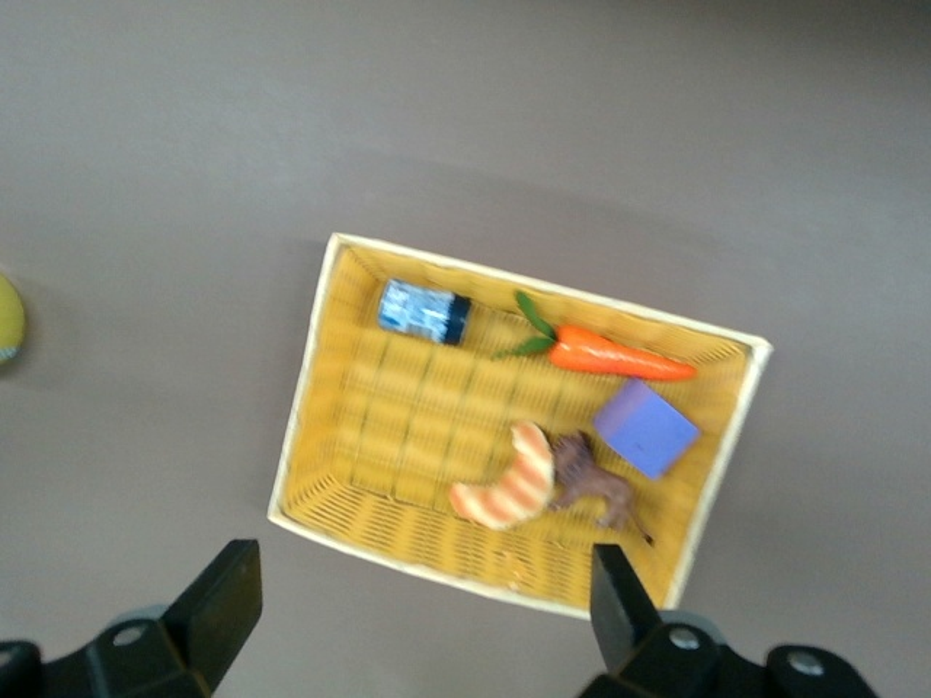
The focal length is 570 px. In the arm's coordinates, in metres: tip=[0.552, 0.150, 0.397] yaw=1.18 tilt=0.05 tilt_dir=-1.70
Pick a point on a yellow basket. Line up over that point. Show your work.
Yellow basket: pixel (399, 418)
Where the gripper would land: (475, 359)
Offset right in the image ≈ -0.078 m
Offset up in the image ≈ -0.060 m
Image right, in the arm's axes = (cos(yaw), sin(yaw)) = (cos(1.18), sin(1.18)) = (0.381, 0.925)
Image up, in the arm's axes = (-sin(yaw), cos(yaw)) = (-0.925, 0.381)
Move = offset right · image right + offset up · image up = -0.078 · (0.381, 0.925) + (-0.060) · (-0.925, 0.381) = (0.026, -0.095) m
Goal = tip + move = (0.552, 0.150) + (0.026, -0.095) = (0.578, 0.055) m
Distance to move = √(0.026² + (-0.095)²) = 0.098 m
Lined up to begin with (within 0.02 m)? 0.098 ≥ 0.02, so no
